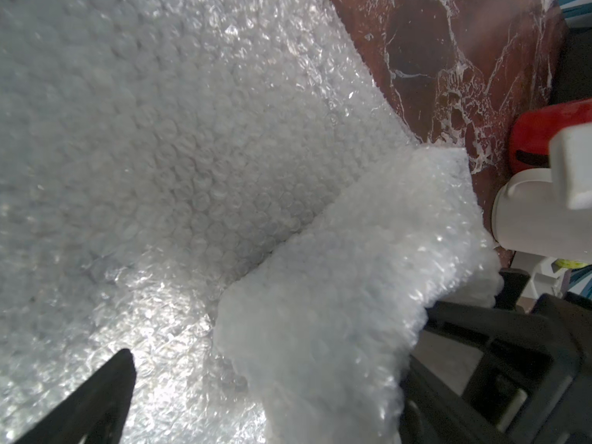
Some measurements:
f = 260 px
Measured against the bubble wrap located at (137, 127), does the white mug located at (537, 227) sit left or right in the frame?
Answer:
right
With respect to the camera, is the bubble wrap located at (137, 127) moved farther or closer when it's brought to the white mug located at (537, 227)?
Answer:
farther
Does the bubble wrap located at (137, 127) need to move down or up in the image so that it reaches the white mug located at (537, 227)?
Answer:
down
